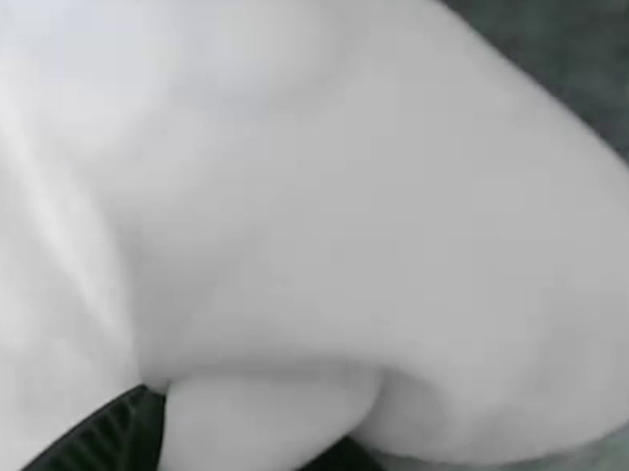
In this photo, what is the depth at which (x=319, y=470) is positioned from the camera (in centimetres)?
10.6

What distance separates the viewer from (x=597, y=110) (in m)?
0.15

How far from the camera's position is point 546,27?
0.14m

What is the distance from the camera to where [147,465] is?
10.9 centimetres

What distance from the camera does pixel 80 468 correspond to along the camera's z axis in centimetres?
9.9

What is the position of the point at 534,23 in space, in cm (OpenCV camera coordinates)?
(4.0, -3.9, 14.1)

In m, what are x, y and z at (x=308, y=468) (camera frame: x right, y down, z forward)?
(-0.001, 0.035, 0.106)

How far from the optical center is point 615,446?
6.64 inches

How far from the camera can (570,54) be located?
14.3 centimetres

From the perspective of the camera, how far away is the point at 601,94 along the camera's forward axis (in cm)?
14.5

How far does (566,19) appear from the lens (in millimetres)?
141
